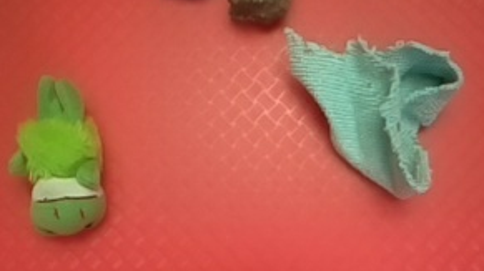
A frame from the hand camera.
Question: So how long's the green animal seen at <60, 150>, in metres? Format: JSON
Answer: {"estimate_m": 0.076}

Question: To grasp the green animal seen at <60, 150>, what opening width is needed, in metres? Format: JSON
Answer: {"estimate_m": 0.043}

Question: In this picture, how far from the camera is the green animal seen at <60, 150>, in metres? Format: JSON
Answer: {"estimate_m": 0.254}

